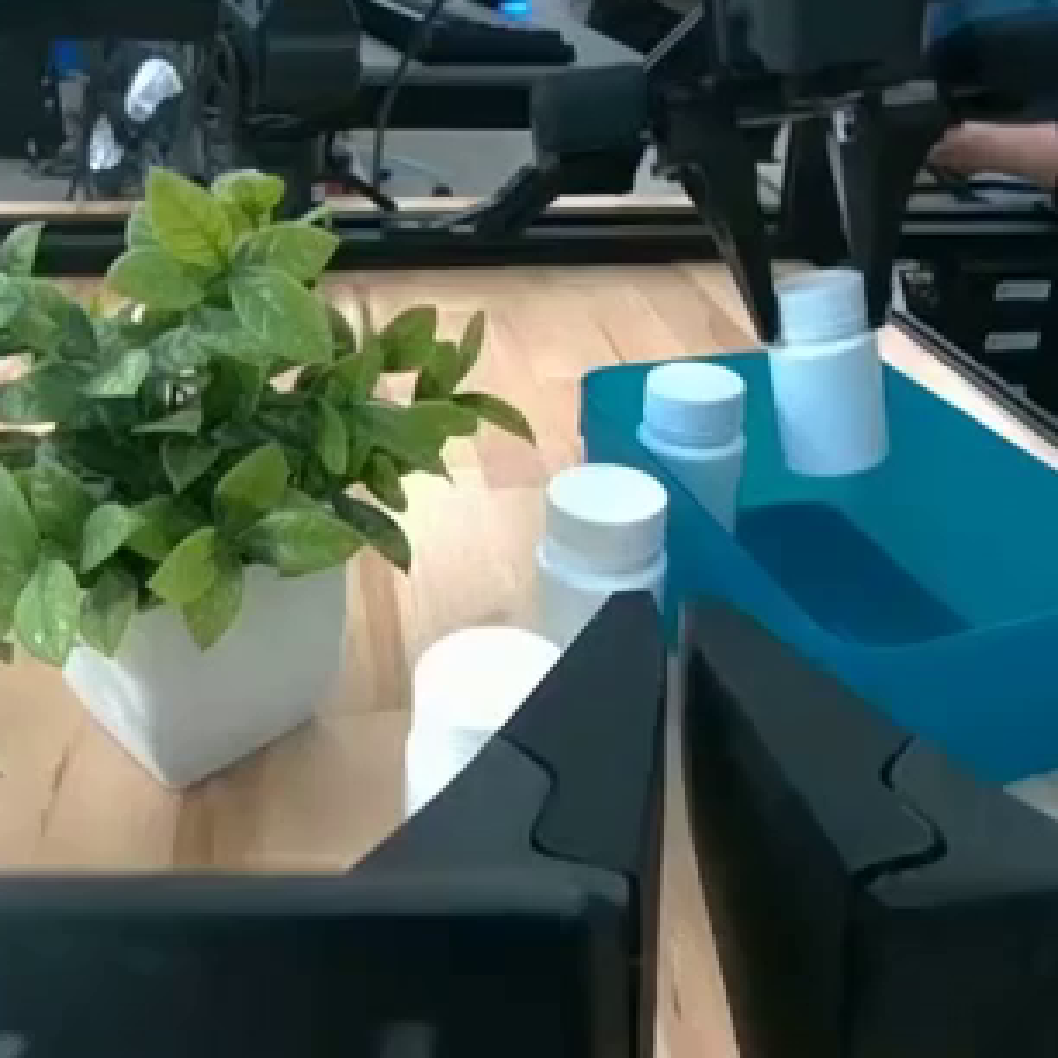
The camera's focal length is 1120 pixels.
To help someone find the plant, should I tell them to look left of the bottle near (824, 364) in the image? yes
From the camera's view, which way should the plant be slid if it is meant to get closer to the bottle near (824, 364) sideways: left or right? right
If a radar at the camera scanned the scene, which of the bottle near (824, 364) or the plant would give the longer echo delay? the bottle
Measured horizontally, which side edge of the photo is a shorter distance from the teal basket near (949, 572): left or right? right
